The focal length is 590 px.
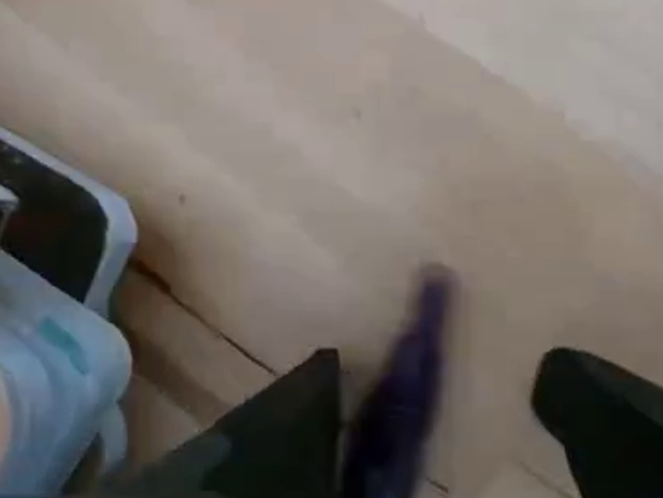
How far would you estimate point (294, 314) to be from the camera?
118 mm

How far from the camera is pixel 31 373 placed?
0.302 ft

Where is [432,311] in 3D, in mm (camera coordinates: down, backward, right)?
(12, -111, 19)

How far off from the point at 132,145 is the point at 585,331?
3.84 inches

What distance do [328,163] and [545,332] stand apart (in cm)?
5.2

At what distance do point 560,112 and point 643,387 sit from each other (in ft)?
0.169

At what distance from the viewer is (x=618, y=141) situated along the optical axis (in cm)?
10.3

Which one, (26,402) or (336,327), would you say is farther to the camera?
(336,327)

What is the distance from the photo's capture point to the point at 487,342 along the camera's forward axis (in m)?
0.109

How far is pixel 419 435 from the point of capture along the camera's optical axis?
0.363 feet

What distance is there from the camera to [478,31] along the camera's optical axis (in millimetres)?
110

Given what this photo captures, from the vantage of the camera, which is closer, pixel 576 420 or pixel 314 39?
pixel 576 420

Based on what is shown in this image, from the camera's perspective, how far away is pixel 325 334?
0.116 meters

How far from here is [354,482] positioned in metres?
0.114

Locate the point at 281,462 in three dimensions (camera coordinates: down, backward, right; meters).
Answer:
(0.024, -0.067, -0.006)

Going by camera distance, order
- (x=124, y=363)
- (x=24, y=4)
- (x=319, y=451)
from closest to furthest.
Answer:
(x=319, y=451), (x=124, y=363), (x=24, y=4)

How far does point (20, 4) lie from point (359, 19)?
0.075 meters

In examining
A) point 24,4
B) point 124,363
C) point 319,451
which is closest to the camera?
point 319,451

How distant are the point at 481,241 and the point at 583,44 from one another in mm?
40

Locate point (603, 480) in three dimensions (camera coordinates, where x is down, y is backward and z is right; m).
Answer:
(0.034, -0.081, 0.040)

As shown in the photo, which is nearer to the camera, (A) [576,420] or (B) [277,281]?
(A) [576,420]

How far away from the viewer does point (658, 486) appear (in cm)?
6.8

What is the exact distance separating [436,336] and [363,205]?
0.094 ft
